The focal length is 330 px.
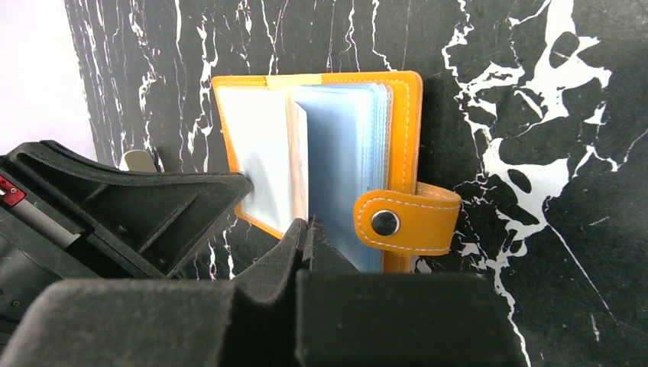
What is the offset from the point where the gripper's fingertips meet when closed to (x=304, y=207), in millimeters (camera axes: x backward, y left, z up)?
(-36, 3, 6)

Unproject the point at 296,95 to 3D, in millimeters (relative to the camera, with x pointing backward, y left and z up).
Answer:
(-168, 14, 46)

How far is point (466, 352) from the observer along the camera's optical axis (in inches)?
1.14

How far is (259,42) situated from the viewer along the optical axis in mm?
194

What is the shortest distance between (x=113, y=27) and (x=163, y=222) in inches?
11.08

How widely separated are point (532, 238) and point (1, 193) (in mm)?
223

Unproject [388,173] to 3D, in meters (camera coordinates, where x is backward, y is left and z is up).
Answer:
(-0.137, -0.026, 0.005)

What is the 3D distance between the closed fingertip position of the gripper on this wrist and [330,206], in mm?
24

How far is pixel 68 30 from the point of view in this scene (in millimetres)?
479

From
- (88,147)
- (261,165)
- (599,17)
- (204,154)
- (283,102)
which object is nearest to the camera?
(599,17)

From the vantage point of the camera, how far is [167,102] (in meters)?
0.303

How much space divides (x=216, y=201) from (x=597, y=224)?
0.190m

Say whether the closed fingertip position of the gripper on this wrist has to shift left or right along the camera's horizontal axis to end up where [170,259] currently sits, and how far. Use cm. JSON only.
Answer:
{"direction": "left", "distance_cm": 8.5}

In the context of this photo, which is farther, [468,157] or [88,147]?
[88,147]

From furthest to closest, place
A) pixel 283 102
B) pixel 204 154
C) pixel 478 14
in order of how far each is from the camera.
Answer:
pixel 204 154 > pixel 283 102 > pixel 478 14

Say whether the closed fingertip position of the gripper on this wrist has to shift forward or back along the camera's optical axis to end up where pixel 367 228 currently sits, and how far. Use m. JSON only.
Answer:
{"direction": "back", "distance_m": 0.024}

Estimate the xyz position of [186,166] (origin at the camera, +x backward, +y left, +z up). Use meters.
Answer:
(-0.309, 0.129, 0.019)

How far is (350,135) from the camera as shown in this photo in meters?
0.144

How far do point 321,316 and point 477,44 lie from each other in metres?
0.117

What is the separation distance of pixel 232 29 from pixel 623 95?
0.199 m

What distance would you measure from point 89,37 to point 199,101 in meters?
0.286

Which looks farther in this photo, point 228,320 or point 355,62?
point 355,62

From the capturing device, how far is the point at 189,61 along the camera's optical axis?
25.8cm

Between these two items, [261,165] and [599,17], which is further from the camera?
[261,165]

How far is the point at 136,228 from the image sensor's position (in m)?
0.190

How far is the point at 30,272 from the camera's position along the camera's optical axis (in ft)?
0.529

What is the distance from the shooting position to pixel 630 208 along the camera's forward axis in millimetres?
98
